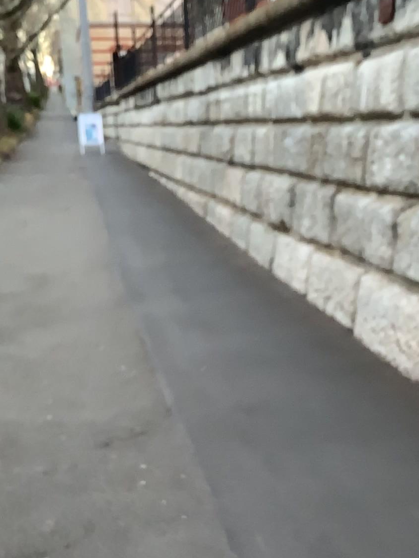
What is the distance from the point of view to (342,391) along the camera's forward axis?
4104 mm

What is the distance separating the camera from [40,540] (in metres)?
2.75

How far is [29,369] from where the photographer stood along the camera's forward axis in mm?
4660

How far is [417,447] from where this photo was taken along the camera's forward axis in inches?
134

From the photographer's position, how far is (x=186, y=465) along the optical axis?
10.8ft

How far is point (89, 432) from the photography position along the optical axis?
3.68 metres

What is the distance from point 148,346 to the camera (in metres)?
4.93

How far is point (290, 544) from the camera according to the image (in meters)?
2.66

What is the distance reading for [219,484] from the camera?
10.2ft
